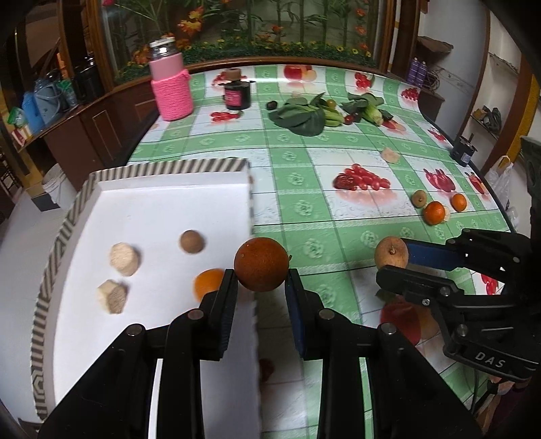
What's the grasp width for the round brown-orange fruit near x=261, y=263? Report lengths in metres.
0.030 m, roughly.

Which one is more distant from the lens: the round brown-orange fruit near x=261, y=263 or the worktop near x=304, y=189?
The worktop is the farther one.

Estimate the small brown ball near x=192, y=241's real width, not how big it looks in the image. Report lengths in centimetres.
About 2.4 cm, judging by the image.

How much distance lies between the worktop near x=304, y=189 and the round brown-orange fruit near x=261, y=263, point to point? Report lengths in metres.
The distance is about 0.164 m.

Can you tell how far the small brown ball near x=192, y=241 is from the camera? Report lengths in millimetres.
About 181 mm from the camera.

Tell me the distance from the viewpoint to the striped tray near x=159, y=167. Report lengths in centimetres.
22.5 cm from the camera.

